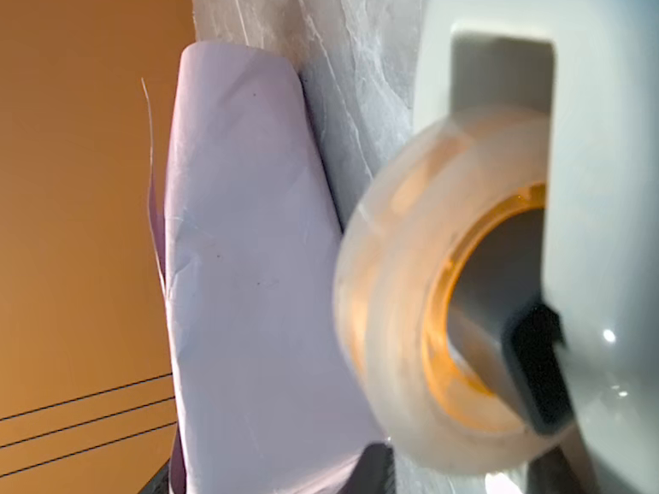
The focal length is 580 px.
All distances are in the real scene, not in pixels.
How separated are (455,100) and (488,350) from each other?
0.102 ft

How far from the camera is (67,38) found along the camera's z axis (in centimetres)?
82.3

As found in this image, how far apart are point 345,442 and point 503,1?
0.705ft

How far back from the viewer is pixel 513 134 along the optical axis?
69 millimetres

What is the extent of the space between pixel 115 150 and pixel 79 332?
0.239 metres

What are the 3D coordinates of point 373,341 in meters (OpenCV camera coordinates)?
(0.006, 0.011, 0.076)

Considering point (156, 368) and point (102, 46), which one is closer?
point (102, 46)

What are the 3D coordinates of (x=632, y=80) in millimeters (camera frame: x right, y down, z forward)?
(27, -14, 46)

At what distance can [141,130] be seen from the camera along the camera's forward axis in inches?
34.39

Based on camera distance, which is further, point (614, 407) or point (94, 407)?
point (94, 407)

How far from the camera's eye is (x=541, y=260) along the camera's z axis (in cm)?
6.7

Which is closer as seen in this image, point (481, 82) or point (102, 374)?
point (481, 82)

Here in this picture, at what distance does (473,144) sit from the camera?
0.071 metres

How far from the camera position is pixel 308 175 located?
29.9 centimetres

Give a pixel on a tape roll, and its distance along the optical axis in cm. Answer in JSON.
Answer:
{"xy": [412, 286], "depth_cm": 7.2}

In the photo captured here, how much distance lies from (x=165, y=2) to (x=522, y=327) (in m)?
0.878

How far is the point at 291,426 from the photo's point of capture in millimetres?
249

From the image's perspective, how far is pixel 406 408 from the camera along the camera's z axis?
7.7cm
